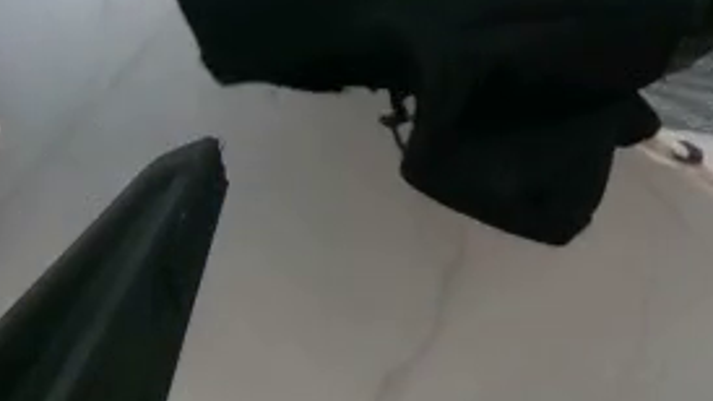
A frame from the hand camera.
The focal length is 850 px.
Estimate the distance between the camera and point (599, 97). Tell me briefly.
About 26.3 cm from the camera.
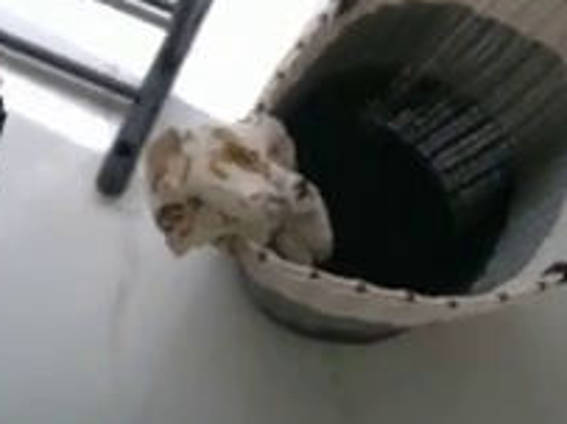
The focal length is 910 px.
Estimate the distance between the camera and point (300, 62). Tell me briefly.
About 85.3 cm from the camera.
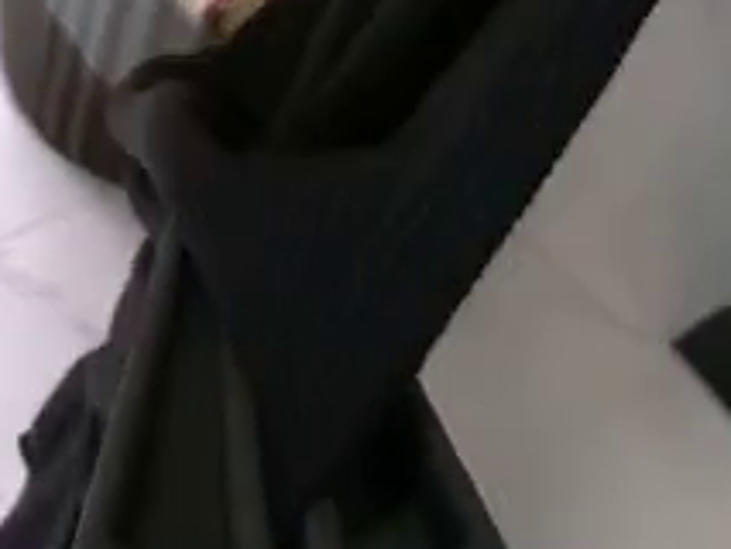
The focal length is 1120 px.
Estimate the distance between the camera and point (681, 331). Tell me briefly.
About 119.5 cm from the camera.
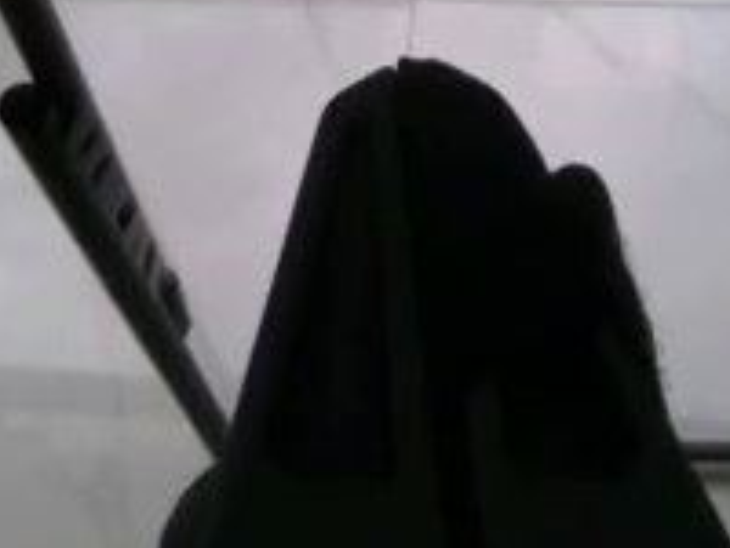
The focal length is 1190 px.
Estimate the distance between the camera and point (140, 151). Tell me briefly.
About 129.6 cm from the camera.
